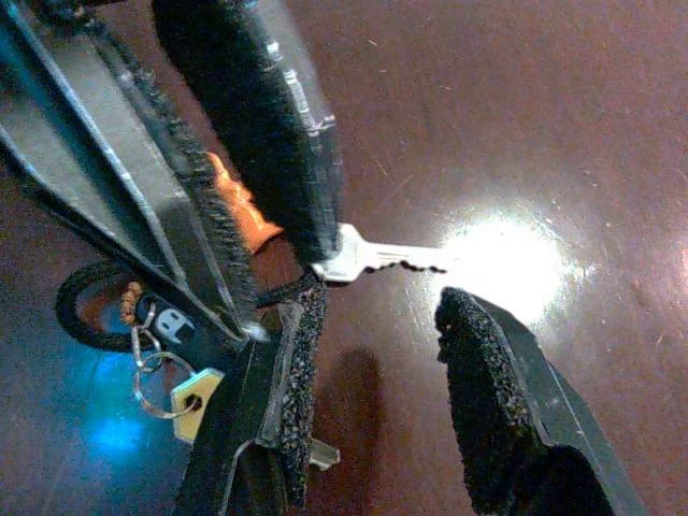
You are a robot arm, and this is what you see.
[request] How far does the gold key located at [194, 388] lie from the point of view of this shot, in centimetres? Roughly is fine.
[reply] Approx. 12 cm.
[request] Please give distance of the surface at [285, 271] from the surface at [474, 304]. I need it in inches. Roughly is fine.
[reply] Approx. 3 in.
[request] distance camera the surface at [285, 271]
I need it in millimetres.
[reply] Approx. 146 mm.
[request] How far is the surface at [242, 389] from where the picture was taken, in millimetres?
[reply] Approx. 74 mm.
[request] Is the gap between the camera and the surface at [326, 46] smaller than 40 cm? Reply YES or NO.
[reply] YES.
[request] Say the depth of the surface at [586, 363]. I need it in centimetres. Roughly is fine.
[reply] Approx. 13 cm.
